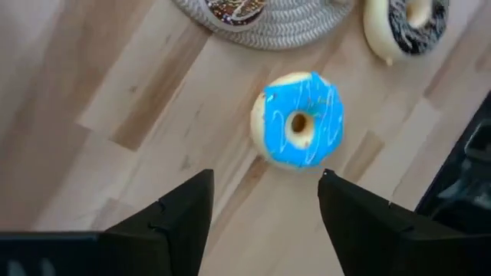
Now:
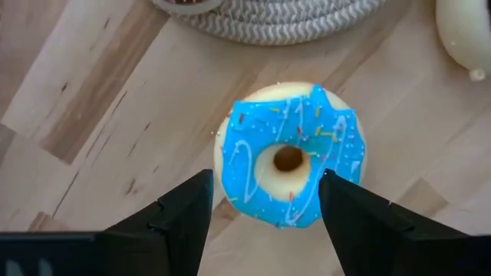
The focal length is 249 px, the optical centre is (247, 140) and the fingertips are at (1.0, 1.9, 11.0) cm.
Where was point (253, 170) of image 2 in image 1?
[284, 129]
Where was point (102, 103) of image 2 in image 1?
[162, 100]
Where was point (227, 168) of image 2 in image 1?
[268, 130]
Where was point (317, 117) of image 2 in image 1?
[318, 90]
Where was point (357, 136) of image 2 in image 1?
[340, 100]
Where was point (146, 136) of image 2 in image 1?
[197, 120]
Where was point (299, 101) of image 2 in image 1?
[307, 81]
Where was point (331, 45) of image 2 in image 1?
[311, 49]
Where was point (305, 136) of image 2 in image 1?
[312, 103]
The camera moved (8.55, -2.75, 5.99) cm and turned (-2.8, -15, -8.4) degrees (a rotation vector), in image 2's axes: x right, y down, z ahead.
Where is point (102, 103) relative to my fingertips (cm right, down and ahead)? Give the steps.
In image 1: (162, 100)
Lens distortion: small
Corrected for the turn = (162, 100) rotated by (2.8, 15, 8.4) degrees = (237, 83)
Disparity in x = 237 - 102 = 135 px
Pixels from centre = 237 - 247 = -10 px
Depth = (focal length · move right - pixels from centre · move ahead) / disparity = (249 · 8.55 - (-10) · 5.99) / 135 = (2128.95 - (-59.9)) / 135 = 2188.85 / 135 = 16.2 cm
Right of the camera = (x - centre x) · depth / focal length = (102 - 247) · 16.2 / 249 = -9.4 cm
Down from the camera = (y - centre y) · depth / focal length = (103 - 140) · 16.2 / 249 = -2.4 cm
Offset = (right, down, depth) - fingertips = (-9.4, -2.4, 16.2) - (1.0, 1.9, 11.0) = (-10.4, -4.3, 5.2) cm
Between the fingers? no
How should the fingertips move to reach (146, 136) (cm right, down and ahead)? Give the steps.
In image 1: (197, 120)
Lens distortion: small
Corrected for the turn = (197, 120) rotated by (2.8, 15, 8.4) degrees = (267, 106)
Disparity in x = 267 - 146 = 121 px
Pixels from centre = 267 - 247 = 20 px
Depth = (focal length · move right - pixels from centre · move ahead) / disparity = (249 · 8.55 - 20 · 5.99) / 121 = (2128.95 - 119.8) / 121 = 2009.15 / 121 = 16.6 cm
Right of the camera = (x - centre x) · depth / focal length = (146 - 247) · 16.6 / 249 = -6.7 cm
Down from the camera = (y - centre y) · depth / focal length = (136 - 140) · 16.6 / 249 = -0.3 cm
Offset = (right, down, depth) - fingertips = (-6.7, -0.3, 16.6) - (1.0, 1.9, 11.0) = (-7.7, -2.2, 5.6) cm
Between the fingers? no
